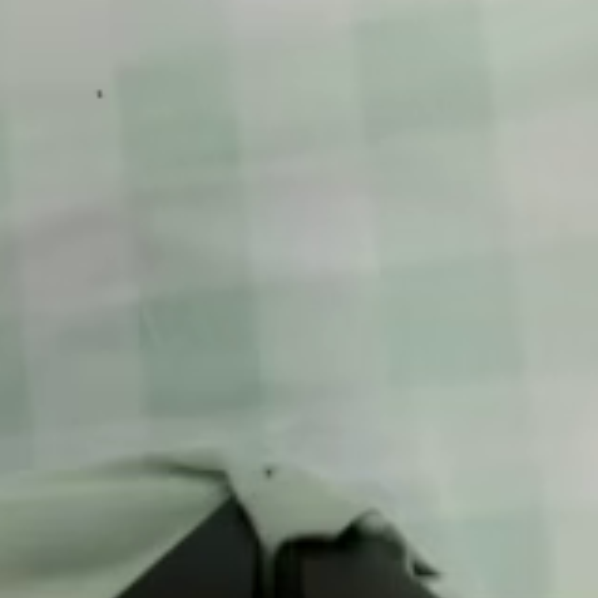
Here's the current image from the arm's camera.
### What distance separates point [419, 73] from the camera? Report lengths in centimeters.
approximately 27.7 centimeters

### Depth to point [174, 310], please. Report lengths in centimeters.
approximately 28.1 centimeters

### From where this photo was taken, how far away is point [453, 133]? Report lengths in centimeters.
approximately 27.3 centimeters

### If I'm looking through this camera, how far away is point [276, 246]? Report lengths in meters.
approximately 0.277 meters

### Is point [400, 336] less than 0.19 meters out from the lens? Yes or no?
no

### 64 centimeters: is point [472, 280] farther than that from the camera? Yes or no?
no

